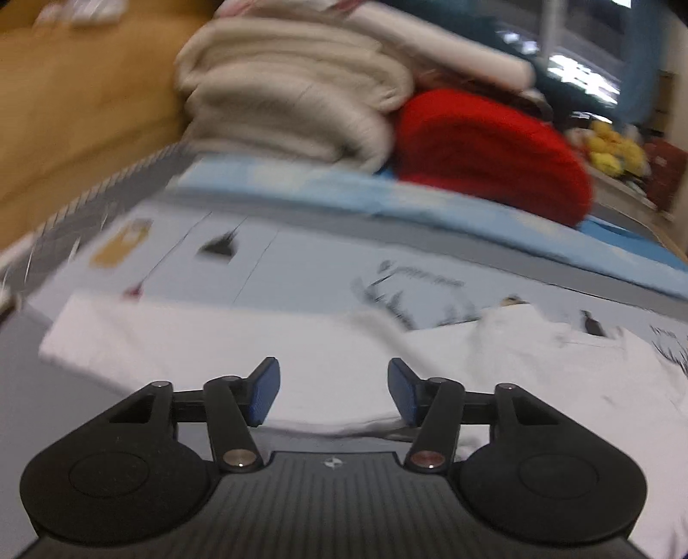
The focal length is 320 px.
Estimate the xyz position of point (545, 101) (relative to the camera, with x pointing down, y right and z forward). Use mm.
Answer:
(-554, 623, 677)

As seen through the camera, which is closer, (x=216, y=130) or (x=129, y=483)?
(x=129, y=483)

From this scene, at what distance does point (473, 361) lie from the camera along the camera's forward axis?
31.7 centimetres

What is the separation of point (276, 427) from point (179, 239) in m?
0.32

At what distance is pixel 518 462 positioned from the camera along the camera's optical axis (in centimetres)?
5.3

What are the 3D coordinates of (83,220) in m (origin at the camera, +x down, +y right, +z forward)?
(-0.121, -0.458, 0.436)

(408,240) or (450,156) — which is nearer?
(408,240)

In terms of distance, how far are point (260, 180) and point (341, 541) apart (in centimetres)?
62.5

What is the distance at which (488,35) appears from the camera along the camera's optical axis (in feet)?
1.96

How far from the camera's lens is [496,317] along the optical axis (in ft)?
1.14

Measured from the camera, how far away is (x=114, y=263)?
0.36 meters

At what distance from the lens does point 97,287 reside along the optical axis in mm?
326

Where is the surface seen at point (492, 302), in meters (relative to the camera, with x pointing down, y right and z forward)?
(0.021, 0.215, 0.403)

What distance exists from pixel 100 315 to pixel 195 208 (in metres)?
0.27

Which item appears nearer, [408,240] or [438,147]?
[408,240]

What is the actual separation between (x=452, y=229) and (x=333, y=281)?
286 millimetres

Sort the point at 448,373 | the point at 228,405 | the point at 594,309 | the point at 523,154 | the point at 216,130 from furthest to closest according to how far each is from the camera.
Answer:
the point at 216,130 → the point at 523,154 → the point at 594,309 → the point at 448,373 → the point at 228,405

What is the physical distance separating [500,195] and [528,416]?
29.43 inches

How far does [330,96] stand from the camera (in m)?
0.60

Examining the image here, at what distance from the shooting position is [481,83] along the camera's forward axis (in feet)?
2.00

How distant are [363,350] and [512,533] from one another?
0.28 meters

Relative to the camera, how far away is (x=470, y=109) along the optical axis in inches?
22.41

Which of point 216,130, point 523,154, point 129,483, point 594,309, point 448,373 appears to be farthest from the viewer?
point 216,130
